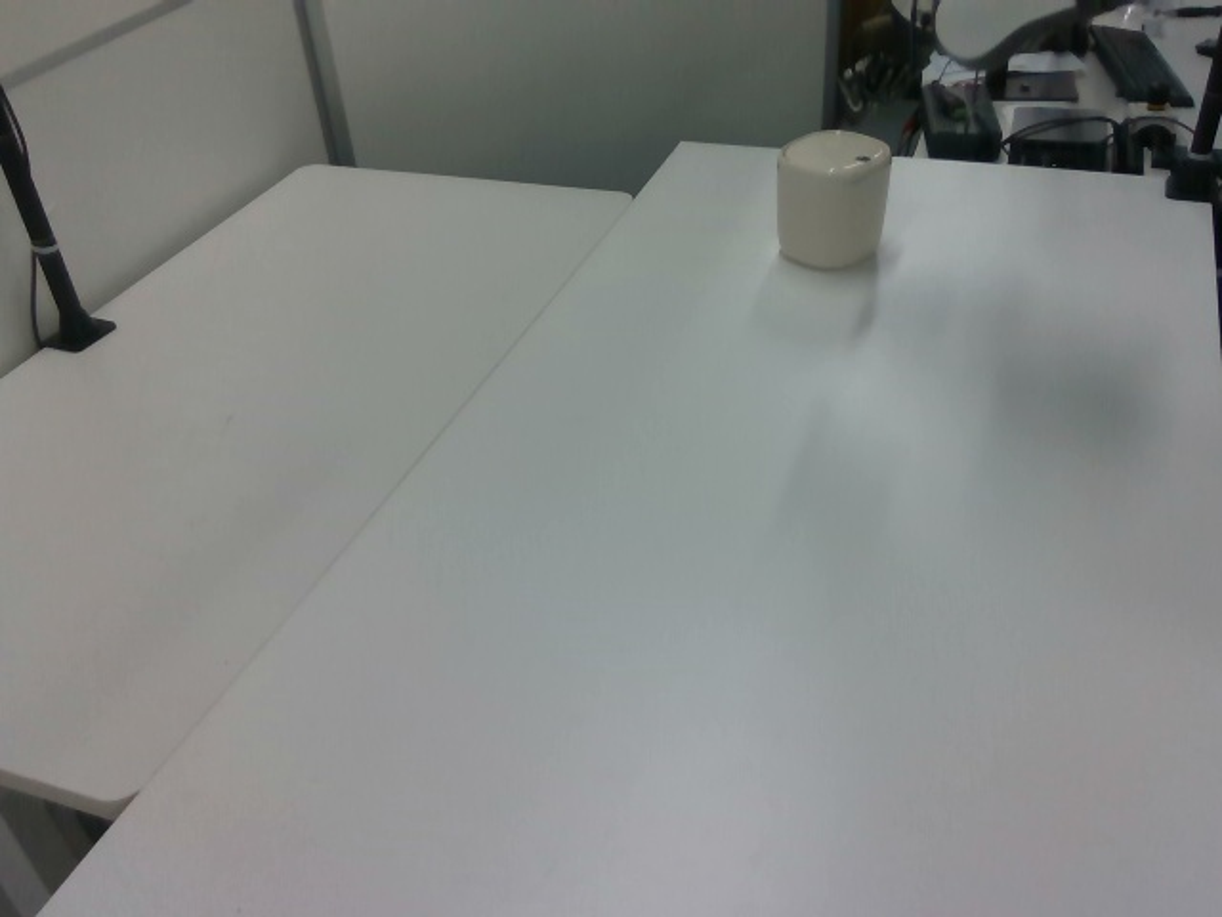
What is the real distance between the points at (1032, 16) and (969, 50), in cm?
6.5
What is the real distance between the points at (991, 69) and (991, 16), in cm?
5.8
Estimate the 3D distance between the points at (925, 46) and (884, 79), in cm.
6.7
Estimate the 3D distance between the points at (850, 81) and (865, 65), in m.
0.023
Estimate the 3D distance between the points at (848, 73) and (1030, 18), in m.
0.281
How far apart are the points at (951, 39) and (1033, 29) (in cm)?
7.6
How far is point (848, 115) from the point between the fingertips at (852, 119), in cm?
1.8
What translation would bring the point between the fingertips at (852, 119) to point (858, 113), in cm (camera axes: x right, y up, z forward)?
0.2, 0.0, -2.4
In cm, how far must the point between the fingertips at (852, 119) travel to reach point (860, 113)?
2.7
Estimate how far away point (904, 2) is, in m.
1.216
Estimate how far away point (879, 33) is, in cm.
127.1
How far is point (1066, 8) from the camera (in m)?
1.024
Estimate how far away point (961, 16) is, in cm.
107.8
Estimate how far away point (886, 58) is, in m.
1.277
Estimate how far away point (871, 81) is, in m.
1.319
